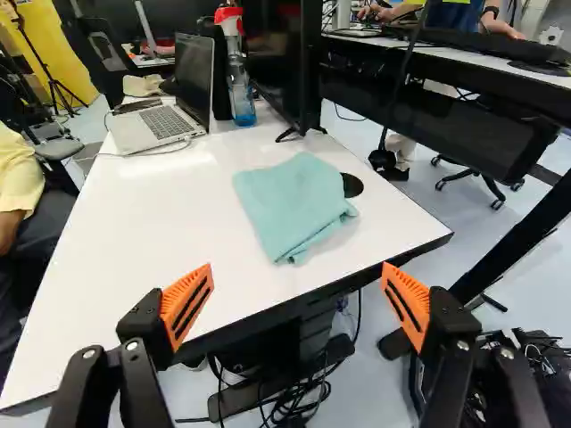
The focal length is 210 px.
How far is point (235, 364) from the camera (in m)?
0.769
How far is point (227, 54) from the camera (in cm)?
56.4
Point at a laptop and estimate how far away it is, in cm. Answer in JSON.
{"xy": [147, 128], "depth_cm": 61.9}
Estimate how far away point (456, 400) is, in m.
0.081
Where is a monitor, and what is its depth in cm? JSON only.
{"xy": [282, 28], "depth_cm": 45.0}
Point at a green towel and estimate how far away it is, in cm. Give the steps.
Position in the image: (294, 202)
Edge pixels: (254, 225), (342, 182)
Size in the image = √((342 − 254)² + (225 − 182)²) = 98 px
True size ≈ 17.4 cm
Depth = focal length × true size / size in the image = 210 × 17.4 / 98 = 37.3 cm
